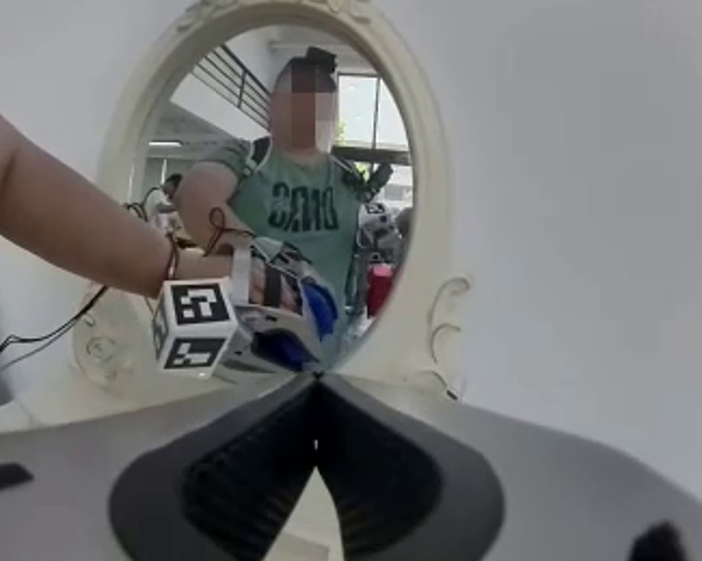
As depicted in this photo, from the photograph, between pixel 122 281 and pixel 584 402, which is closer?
pixel 122 281

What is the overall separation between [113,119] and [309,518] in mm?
659

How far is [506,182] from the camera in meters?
0.37

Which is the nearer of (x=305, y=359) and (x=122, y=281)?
(x=122, y=281)

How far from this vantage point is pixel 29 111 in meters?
0.43

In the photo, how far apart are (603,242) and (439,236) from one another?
8.77 inches

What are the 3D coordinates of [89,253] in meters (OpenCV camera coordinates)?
(-0.262, -0.017, 0.270)

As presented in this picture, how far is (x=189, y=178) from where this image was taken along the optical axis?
457 mm

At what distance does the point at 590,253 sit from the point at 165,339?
0.49 meters

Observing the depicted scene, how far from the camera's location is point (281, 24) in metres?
0.38

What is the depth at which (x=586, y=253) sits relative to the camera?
379mm

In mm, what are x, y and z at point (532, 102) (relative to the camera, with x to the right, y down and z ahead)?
(235, -212, 347)

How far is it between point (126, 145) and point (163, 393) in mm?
413

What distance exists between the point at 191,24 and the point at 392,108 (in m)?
0.33

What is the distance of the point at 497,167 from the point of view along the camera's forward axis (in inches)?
14.46

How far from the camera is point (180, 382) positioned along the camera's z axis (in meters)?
0.48

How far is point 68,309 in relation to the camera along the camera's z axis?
503 millimetres

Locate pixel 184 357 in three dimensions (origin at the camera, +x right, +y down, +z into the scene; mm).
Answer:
(-155, 77, 289)

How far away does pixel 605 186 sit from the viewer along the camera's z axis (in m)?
0.36

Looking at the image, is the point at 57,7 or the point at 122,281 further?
the point at 57,7
